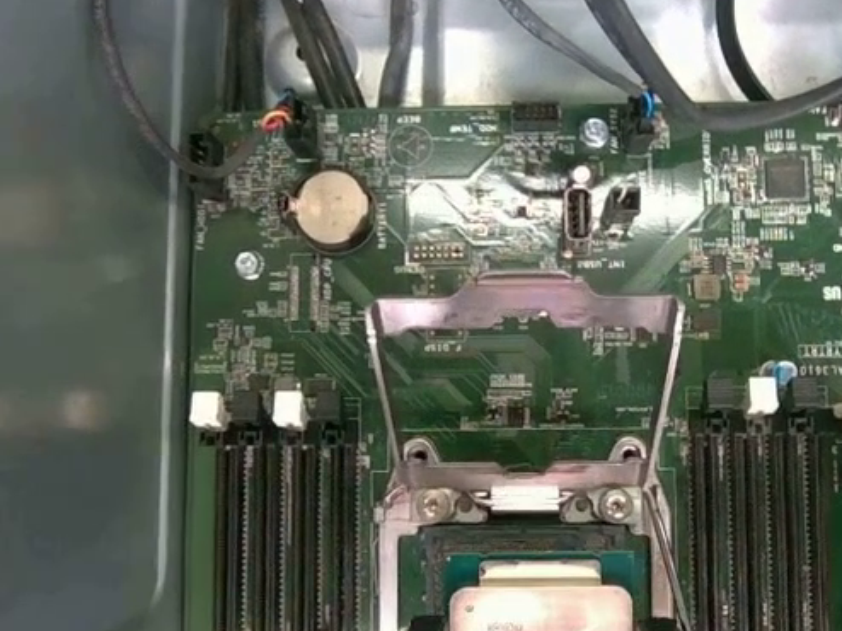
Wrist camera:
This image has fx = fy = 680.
Measured side to side, is the coin battery larger than 45 mm?
=> no
What depth would a depth sensor at the camera report for the coin battery (millimetres)? Answer in a sentence.
=> The depth of the coin battery is 178 mm.
Please report the distance between the lens and the cpu cover. Answer in millimetres. Answer in a sentence.
=> The depth at the cpu cover is 185 mm.
